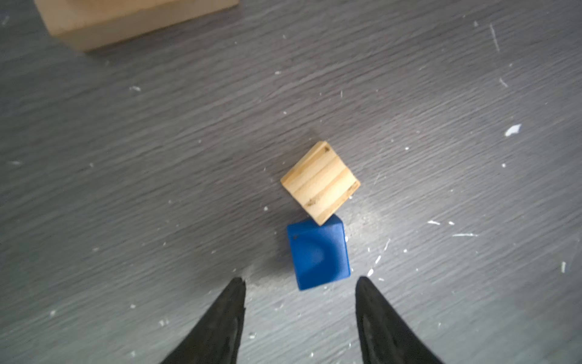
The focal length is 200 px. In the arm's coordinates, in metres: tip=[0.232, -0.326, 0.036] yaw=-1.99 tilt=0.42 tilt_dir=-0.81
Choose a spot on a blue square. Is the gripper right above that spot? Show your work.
Blue square: pixel (318, 243)
Where the gripper would land: (292, 276)
Offset right in the image ≈ 0.013 m
Offset up in the image ≈ 0.017 m
Image right, in the arm's axes = (cos(yaw), sin(yaw)) = (cos(-1.99), sin(-1.99)) = (-0.407, -0.913)
Image up, in the arm's axes = (-sin(yaw), cos(yaw)) = (0.913, -0.407)
Move = offset right × image right + offset up × image up = 0.013 × (-0.407, -0.913) + 0.017 × (0.913, -0.407) = (0.010, -0.019) m
Goal = tip + move = (0.232, -0.326) + (0.010, -0.019) = (0.242, -0.345) m
Distance to move = √(0.010² + (-0.019)²) = 0.021 m
Lined up (within 0.02 m)? 0.021 ≥ 0.02, so no
